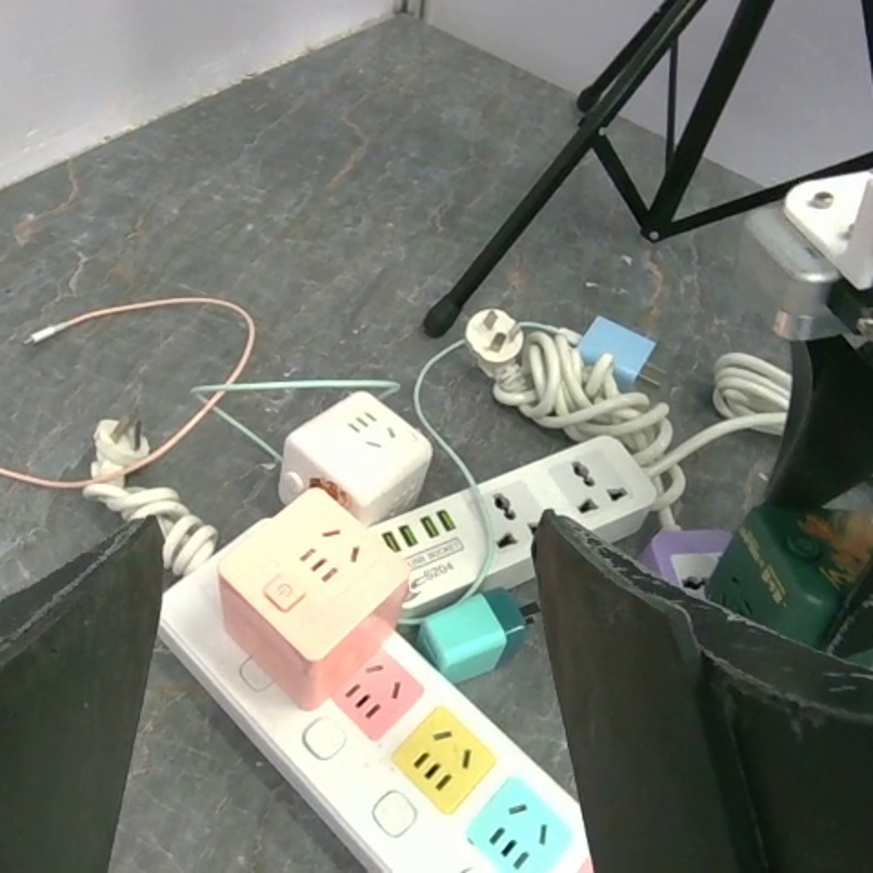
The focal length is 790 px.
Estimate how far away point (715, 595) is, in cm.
36.6
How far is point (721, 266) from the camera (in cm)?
61.0
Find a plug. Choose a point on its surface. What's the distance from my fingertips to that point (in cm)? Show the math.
Where the fingertips would meet: pixel (351, 537), depth ≈ 14.9 cm
Plug: pixel (470, 641), depth ≈ 35.9 cm
Forward = object depth - fingertip depth = 35.9 - 14.9 = 21.0 cm
Right of the fingertips ≈ 5.1 cm
Down from the fingertips ≈ 7.3 cm
Distance = sqrt(forward^2 + right^2 + down^2) = sqrt(21.0^2 + 5.1^2 + 7.3^2) = 22.8 cm
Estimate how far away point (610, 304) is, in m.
0.573
